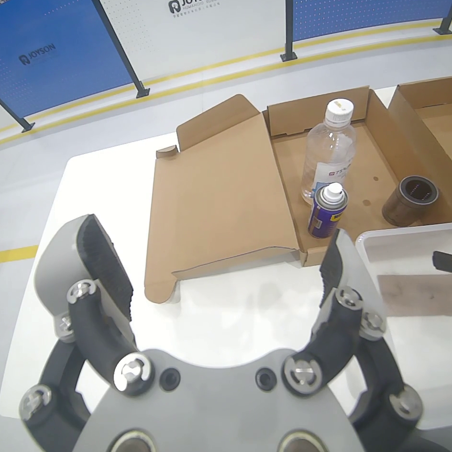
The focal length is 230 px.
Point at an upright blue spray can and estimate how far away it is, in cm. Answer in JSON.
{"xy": [327, 211], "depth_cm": 31.0}
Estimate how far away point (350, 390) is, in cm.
27.6
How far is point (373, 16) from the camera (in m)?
1.850
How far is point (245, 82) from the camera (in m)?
2.029
